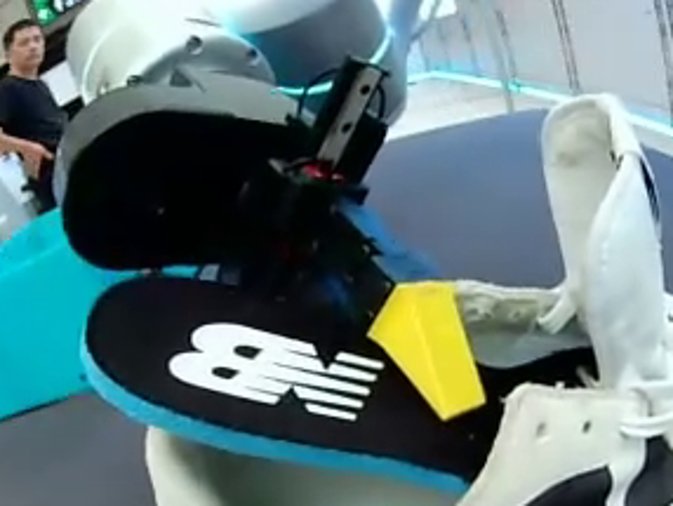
distance from camera to the spot at [572, 34]: 12.9 ft
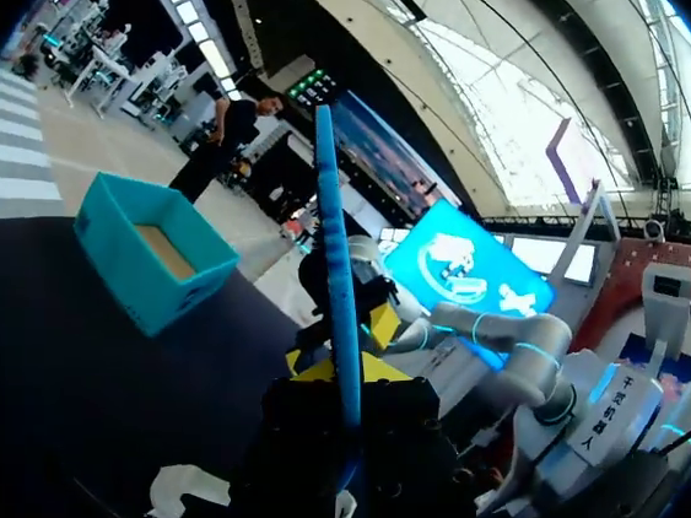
distance from camera to the spot at [214, 204]: 15.0 ft
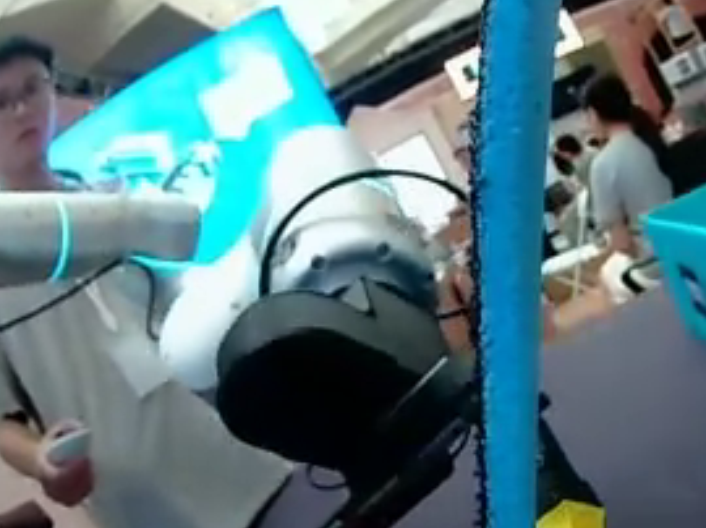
distance from camera to the spot at [508, 453]: 0.2 ft
